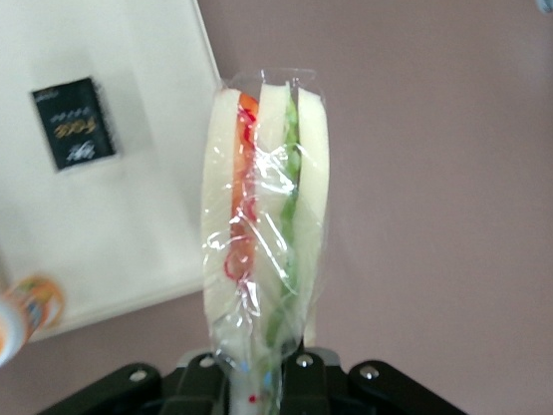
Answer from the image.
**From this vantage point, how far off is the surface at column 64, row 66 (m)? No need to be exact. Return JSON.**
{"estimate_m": 0.36}

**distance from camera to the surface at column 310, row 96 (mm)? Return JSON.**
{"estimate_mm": 130}

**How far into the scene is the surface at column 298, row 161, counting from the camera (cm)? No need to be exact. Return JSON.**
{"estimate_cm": 12}

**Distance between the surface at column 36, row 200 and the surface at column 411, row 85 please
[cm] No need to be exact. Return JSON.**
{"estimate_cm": 38}

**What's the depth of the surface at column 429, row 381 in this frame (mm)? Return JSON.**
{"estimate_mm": 412}

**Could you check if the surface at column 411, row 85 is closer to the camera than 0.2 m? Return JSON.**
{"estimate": false}

